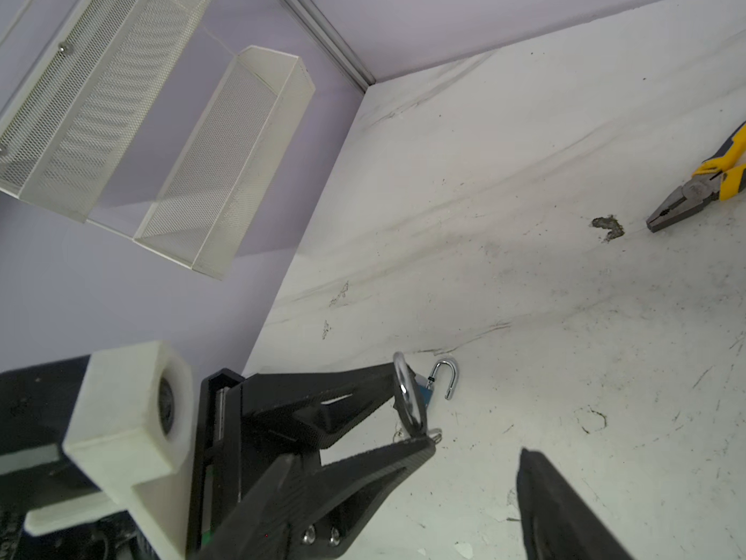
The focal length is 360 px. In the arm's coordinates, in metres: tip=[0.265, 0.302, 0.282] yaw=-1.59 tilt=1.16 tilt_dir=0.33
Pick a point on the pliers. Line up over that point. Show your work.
Pliers: pixel (721, 177)
Spot straight below the gripper: (618, 494)
Gap right in the image ≈ 0.143 m
Gap up in the image ≈ 0.206 m
Image right, in the arm's axes = (cos(yaw), sin(yaw)) = (cos(-1.59), sin(-1.59)) = (-0.019, -1.000)
Image up, in the arm's axes = (-sin(yaw), cos(yaw)) = (1.000, -0.019)
Move = gap right × image right + gap up × image up = 0.143 × (-0.019, -1.000) + 0.206 × (1.000, -0.019) = (0.203, -0.147) m
New position = tip + move = (0.265, 0.302) + (0.203, -0.147) = (0.468, 0.155) m
Length of the move = √(0.203² + (-0.147)²) = 0.251 m
Already lined up (within 0.02 m)? 0.251 ≥ 0.02, so no
